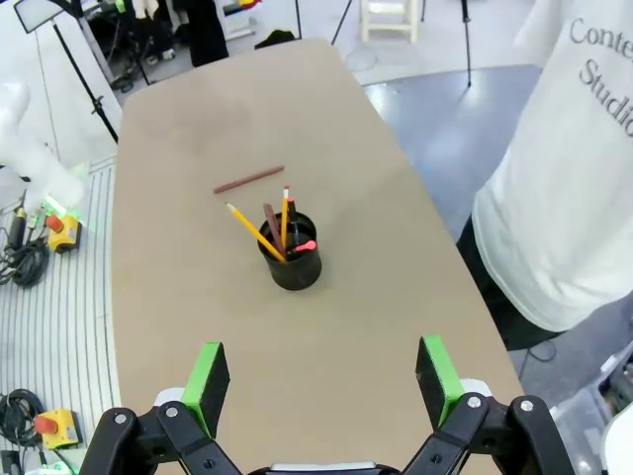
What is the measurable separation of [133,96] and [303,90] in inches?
19.83

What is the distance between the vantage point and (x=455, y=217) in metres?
1.69

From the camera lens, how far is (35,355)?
26.21 inches

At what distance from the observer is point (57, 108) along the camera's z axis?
1454mm

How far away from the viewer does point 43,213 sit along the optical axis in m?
0.79

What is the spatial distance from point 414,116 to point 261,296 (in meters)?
1.88

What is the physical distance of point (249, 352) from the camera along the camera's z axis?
51.5cm

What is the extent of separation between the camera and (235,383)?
0.49 meters

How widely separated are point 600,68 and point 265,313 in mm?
581

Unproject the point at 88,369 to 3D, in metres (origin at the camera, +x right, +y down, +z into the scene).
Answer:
(-0.502, 0.269, 0.648)

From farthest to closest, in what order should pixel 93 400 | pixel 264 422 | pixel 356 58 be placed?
pixel 356 58
pixel 93 400
pixel 264 422

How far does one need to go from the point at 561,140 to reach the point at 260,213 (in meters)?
0.50

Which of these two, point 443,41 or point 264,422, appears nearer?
point 264,422

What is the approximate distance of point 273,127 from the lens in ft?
2.42

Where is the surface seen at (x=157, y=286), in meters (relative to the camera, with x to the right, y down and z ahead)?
(-0.275, 0.067, 0.580)

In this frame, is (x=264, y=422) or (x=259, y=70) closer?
(x=264, y=422)

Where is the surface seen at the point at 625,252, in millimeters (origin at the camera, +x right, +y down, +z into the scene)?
(413, 7, 352)

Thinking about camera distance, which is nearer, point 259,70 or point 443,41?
point 259,70

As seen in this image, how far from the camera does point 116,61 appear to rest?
8.868 feet

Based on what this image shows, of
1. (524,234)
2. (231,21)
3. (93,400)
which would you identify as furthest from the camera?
(231,21)

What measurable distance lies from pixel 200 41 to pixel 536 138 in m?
1.90

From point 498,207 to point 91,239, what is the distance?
940mm

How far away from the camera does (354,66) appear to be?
235.0 cm
